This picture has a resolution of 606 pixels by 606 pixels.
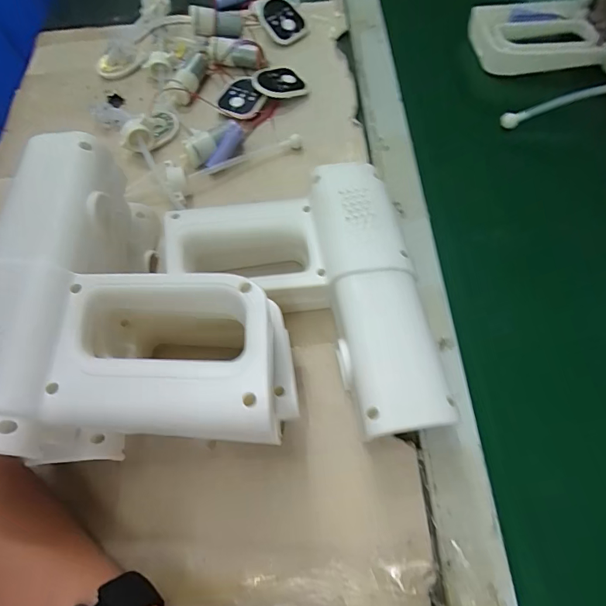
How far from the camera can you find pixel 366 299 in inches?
11.21

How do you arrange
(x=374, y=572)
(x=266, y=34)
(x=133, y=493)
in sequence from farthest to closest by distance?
(x=266, y=34), (x=133, y=493), (x=374, y=572)

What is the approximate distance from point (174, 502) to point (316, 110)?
384mm

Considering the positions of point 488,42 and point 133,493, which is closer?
point 133,493

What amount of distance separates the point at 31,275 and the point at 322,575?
25.3 centimetres

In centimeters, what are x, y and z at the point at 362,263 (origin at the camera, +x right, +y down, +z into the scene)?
(4.1, -2.8, 27.4)

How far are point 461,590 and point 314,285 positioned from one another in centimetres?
21.0

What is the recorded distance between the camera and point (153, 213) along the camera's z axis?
36.2 cm

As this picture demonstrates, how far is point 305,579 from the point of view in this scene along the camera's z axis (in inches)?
9.82

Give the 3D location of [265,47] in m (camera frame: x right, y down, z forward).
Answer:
(-0.044, -0.304, 0.465)

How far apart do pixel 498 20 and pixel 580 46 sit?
0.09m

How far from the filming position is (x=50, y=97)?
458mm

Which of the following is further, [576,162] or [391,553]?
[576,162]

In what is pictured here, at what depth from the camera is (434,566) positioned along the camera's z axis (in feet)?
0.81

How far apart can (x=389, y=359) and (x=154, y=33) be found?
454mm

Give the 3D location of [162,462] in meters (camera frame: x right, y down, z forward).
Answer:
(-0.102, 0.115, 0.286)

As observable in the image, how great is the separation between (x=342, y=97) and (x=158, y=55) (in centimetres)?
20.9

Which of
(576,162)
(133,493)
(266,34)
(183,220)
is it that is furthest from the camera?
(266,34)

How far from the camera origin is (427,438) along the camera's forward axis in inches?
11.08

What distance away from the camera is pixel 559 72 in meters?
0.41

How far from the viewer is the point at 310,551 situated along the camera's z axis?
259 millimetres

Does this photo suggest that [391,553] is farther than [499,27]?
No

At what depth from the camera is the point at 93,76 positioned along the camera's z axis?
43.9 centimetres
